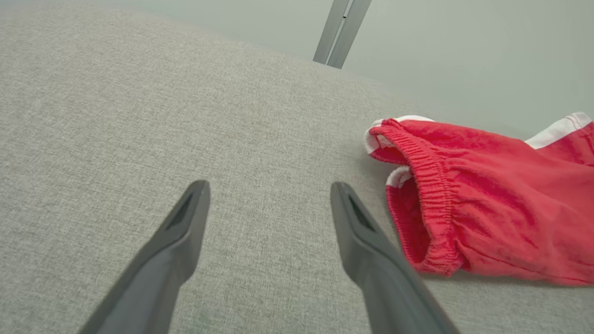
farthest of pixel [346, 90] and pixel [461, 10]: pixel [461, 10]
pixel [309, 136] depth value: 26.5 cm
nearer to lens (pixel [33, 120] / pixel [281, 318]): pixel [281, 318]
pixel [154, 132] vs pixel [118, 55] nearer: pixel [154, 132]
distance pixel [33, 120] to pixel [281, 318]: 21.2 cm
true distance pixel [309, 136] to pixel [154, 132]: 12.8 cm
